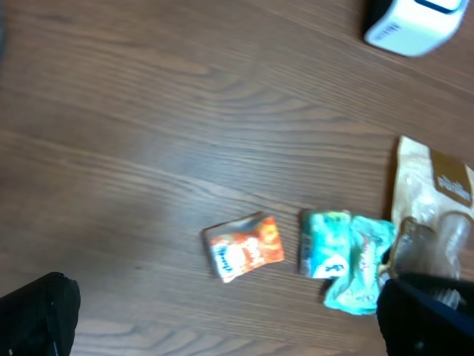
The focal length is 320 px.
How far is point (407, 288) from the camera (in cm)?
8.4
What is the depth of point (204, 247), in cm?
34.8
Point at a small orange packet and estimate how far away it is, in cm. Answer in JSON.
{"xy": [242, 240], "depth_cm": 32.5}
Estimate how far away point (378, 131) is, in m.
0.412
